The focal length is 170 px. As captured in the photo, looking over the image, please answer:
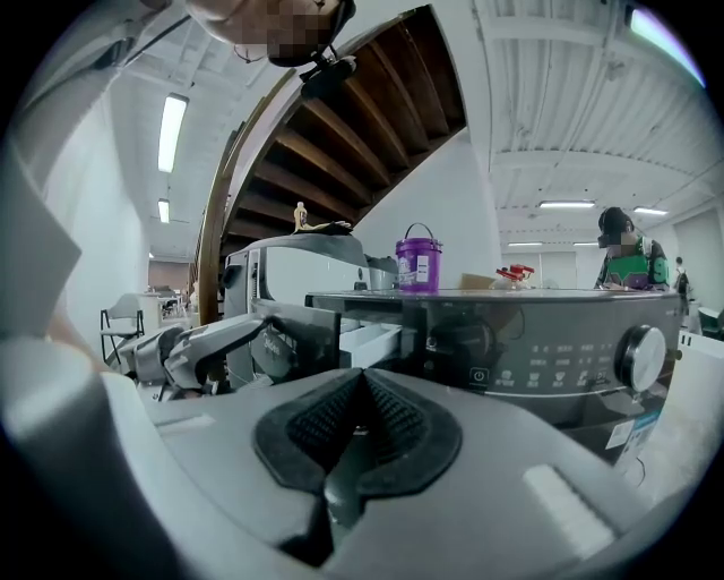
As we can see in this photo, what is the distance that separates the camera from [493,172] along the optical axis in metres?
1.693

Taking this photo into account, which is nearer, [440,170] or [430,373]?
[430,373]

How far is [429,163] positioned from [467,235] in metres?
0.849

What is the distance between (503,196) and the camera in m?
2.534

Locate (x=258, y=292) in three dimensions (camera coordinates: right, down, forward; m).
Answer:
(-0.394, 0.030, 0.576)

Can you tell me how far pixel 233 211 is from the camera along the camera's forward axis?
104.3 cm

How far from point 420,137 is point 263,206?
1538mm

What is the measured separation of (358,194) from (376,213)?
33.2 centimetres

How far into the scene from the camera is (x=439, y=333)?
0.164 m

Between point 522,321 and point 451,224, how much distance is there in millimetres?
1644

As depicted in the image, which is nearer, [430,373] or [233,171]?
[430,373]

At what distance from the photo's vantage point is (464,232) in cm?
143.9

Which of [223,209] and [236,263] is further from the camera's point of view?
[223,209]

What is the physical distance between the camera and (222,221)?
112.6cm

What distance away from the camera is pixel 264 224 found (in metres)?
1.419

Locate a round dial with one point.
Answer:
(640,356)

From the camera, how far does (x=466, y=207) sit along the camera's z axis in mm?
1405

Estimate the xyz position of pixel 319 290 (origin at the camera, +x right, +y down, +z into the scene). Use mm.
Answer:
(-152, 19, 569)
